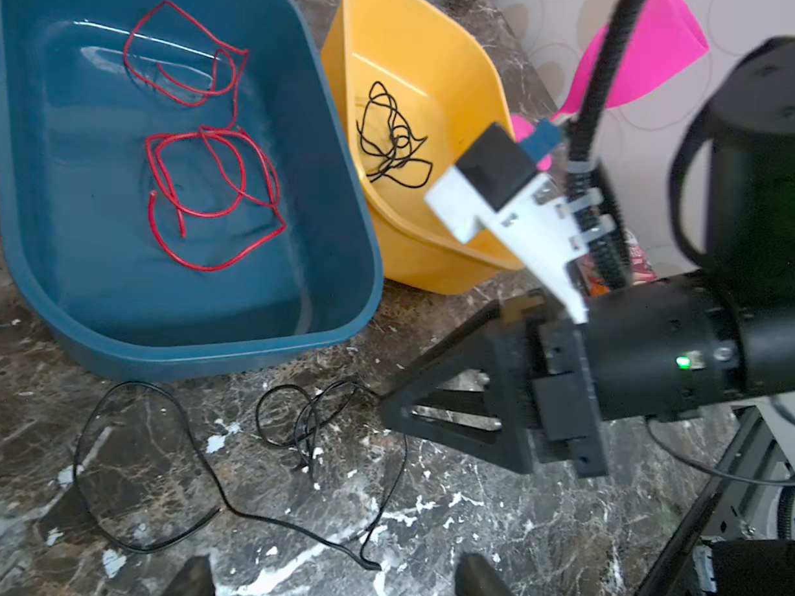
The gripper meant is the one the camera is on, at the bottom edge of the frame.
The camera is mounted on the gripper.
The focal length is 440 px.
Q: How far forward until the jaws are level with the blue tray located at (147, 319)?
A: About 142 millimetres
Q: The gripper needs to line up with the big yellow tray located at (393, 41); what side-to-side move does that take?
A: Right: 59 millimetres
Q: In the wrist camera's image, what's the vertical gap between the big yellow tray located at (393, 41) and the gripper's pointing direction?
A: Up: 132 millimetres
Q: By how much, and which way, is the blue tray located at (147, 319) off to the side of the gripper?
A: Left: 93 millimetres
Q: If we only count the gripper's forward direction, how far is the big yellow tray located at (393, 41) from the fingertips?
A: About 398 millimetres
